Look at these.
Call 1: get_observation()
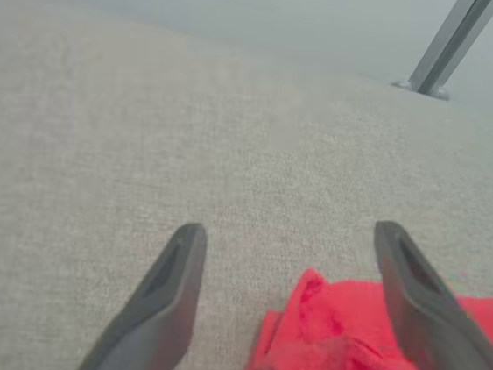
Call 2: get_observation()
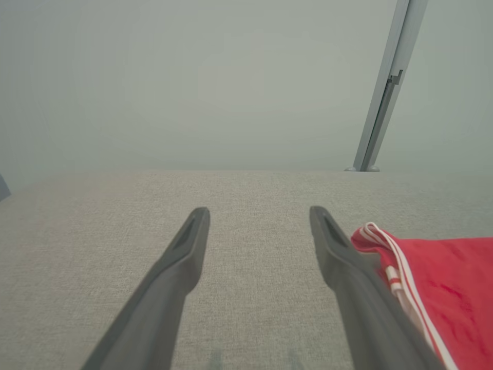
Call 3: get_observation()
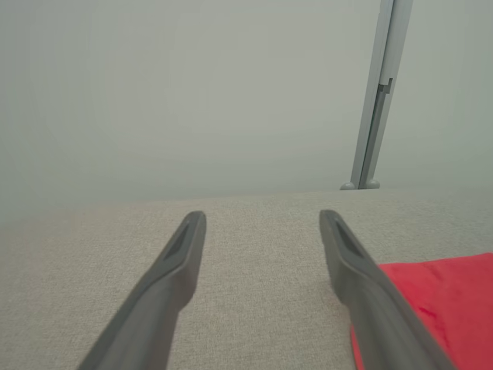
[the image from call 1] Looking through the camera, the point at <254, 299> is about 17.3 centimeters away.
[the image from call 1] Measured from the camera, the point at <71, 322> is 15.2 centimeters away.
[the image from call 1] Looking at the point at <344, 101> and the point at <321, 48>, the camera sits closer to the point at <344, 101>.
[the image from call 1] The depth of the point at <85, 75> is 25.6 centimeters.
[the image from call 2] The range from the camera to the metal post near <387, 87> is 63.5 centimeters.
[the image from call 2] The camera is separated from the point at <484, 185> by 38.2 centimeters.
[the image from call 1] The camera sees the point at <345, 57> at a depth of 64.8 centimeters.
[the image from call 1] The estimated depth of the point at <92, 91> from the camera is 24.8 centimeters.
